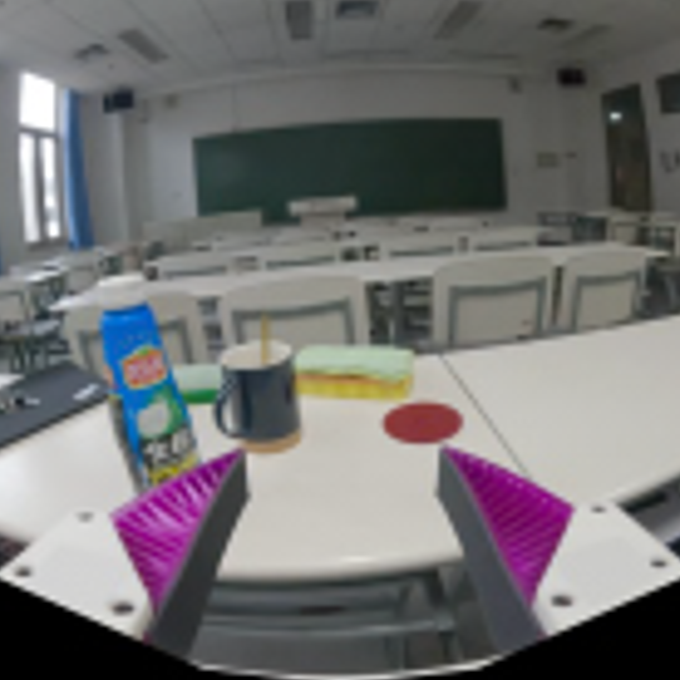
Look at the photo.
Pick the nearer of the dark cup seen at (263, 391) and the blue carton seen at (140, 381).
blue carton
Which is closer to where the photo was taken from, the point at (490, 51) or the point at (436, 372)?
point at (436, 372)
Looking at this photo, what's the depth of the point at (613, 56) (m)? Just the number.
4.46
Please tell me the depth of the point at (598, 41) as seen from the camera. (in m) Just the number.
4.00
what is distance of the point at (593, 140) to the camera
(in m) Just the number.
5.87
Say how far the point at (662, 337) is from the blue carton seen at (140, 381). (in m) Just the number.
0.74
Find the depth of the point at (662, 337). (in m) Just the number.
0.57
